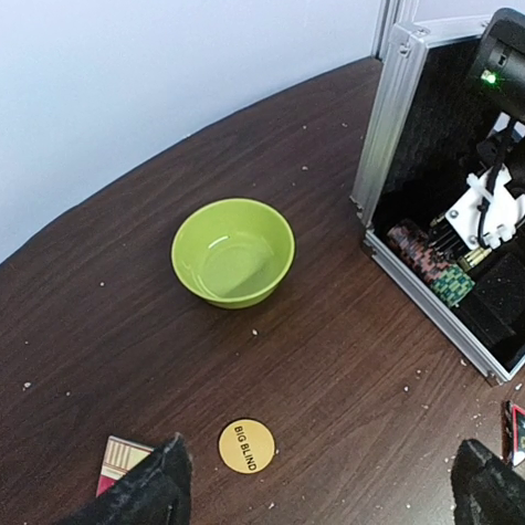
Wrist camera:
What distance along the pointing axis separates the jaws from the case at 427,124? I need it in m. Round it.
Around 0.27 m
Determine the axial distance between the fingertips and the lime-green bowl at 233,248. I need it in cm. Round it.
Around 29 cm
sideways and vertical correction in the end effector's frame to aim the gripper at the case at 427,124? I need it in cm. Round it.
Right: 9 cm and up: 8 cm
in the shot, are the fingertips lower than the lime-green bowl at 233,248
Yes
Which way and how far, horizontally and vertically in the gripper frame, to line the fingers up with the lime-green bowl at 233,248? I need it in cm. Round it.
Left: 9 cm and down: 5 cm
